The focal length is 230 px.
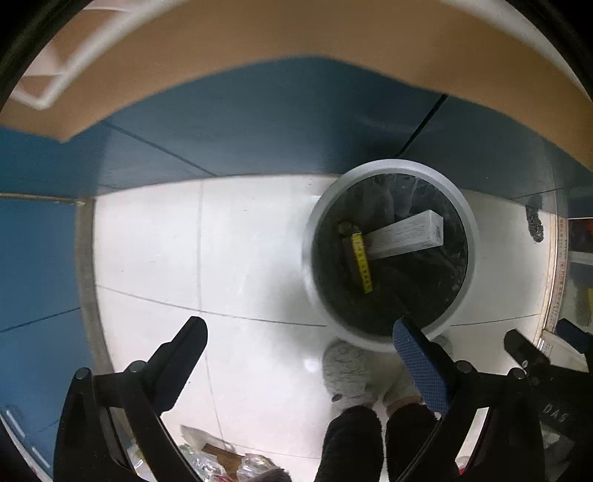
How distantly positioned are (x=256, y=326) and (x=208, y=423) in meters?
0.500

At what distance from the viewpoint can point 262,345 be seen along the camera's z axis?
56.9 cm

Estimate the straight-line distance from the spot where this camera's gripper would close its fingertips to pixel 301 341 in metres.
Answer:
0.468

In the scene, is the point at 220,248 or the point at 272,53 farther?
the point at 220,248

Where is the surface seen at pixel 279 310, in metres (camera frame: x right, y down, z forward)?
(-0.045, 0.150, 0.557)

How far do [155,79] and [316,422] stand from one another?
2.617ft

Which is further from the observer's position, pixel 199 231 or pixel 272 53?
pixel 199 231

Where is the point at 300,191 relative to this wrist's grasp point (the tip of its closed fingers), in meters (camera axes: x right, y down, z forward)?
(0.008, -0.172, 0.401)

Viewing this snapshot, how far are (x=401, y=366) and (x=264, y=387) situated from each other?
1.271ft

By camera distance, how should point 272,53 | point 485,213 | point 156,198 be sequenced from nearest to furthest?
point 272,53, point 485,213, point 156,198

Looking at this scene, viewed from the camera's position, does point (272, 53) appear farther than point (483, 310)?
No

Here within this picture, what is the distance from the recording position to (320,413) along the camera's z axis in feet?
1.825

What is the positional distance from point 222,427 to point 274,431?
0.200 m

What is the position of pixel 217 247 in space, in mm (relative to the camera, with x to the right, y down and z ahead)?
(-207, -7, 571)

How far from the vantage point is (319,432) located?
562mm

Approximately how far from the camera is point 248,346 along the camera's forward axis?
0.575 meters

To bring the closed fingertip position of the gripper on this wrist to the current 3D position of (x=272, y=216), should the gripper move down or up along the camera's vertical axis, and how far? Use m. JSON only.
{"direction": "up", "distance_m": 0.115}

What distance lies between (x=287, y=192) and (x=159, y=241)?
0.410 meters

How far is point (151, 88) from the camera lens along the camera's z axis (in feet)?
0.277

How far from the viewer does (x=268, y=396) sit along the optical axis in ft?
1.892

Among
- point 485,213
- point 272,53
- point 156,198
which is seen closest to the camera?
point 272,53

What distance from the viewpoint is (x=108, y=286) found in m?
0.649

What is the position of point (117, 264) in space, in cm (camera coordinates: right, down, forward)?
(-64.4, 5.2, 63.5)

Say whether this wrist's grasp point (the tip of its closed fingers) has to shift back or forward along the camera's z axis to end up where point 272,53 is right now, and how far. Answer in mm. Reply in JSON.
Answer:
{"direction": "back", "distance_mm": 58}

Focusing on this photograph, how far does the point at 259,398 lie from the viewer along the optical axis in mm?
582

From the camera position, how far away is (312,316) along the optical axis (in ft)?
1.792

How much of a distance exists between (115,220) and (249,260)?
55.5 cm
